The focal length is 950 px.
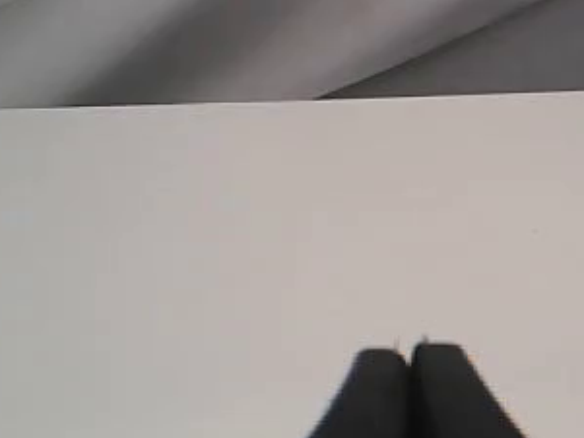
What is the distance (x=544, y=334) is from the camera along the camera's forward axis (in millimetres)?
400

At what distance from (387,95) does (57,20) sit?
0.284 meters

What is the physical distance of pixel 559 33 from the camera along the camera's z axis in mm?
824

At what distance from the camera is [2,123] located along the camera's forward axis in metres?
0.580

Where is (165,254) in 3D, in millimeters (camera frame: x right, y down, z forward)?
(-58, 17, 459)

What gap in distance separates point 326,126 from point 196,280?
16.3 centimetres

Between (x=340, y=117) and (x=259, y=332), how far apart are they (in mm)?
207

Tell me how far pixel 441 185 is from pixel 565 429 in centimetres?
18.5

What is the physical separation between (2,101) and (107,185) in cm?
22.7

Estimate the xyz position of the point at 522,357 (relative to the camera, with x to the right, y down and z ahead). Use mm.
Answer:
(95, 57, 388)

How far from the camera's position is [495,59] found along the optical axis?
2.738 feet

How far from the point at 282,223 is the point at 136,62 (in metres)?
0.277

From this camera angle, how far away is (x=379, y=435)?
3.88 inches

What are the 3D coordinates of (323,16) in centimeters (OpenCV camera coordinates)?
(2.4, -15.6, 73.2)

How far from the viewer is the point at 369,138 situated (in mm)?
557

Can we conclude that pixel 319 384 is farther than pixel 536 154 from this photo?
No

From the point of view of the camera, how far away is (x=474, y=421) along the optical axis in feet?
0.325

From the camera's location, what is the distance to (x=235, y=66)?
0.734 meters

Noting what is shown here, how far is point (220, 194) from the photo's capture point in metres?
0.503

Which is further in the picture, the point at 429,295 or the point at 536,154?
the point at 536,154

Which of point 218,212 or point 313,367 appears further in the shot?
point 218,212
